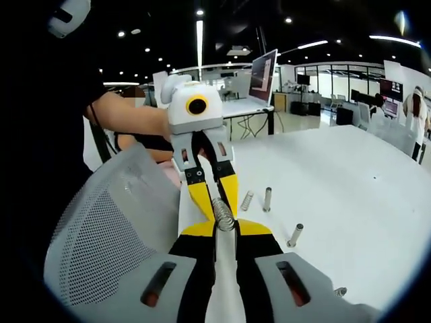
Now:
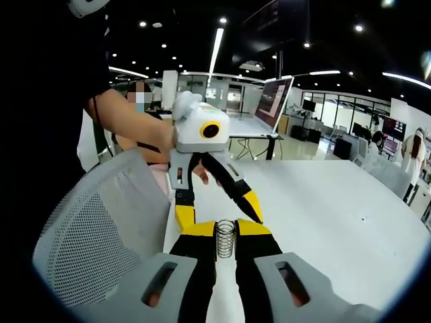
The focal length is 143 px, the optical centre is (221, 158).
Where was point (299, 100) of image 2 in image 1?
[293, 76]
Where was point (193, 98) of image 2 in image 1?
[179, 80]
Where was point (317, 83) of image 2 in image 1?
[307, 57]
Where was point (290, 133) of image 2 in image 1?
[290, 110]
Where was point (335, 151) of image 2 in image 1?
[337, 121]
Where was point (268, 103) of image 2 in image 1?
[259, 80]
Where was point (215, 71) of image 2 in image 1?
[204, 64]
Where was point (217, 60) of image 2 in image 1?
[204, 53]
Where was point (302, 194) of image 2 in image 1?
[309, 161]
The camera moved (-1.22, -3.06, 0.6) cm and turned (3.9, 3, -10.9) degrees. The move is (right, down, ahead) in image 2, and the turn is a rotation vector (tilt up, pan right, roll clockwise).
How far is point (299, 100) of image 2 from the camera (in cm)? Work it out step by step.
Match in image 1: (293, 76)
Lens distortion: too large to triangulate
Estimated depth ≈ 483.5 cm
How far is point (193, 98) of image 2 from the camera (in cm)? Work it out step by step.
Match in image 1: (179, 80)
Lens distortion: too large to triangulate
Estimated depth ≈ 17.4 cm
